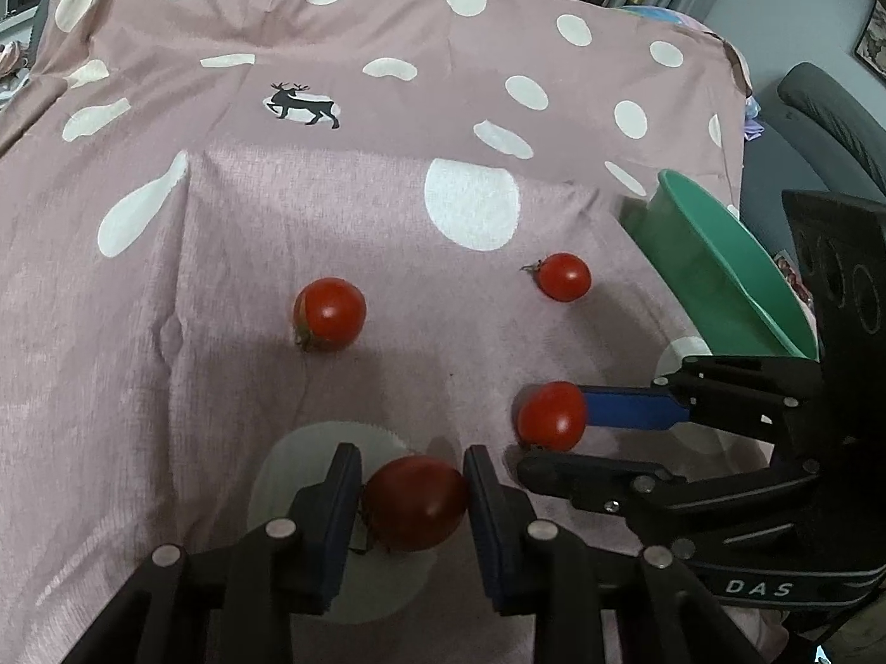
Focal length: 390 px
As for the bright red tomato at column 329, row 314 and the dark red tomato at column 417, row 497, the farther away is the bright red tomato.
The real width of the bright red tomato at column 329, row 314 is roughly 2.8 centimeters.
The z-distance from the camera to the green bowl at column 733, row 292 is 17.2 centimeters.
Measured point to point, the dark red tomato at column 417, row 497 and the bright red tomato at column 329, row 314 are 7.2 centimeters apart.
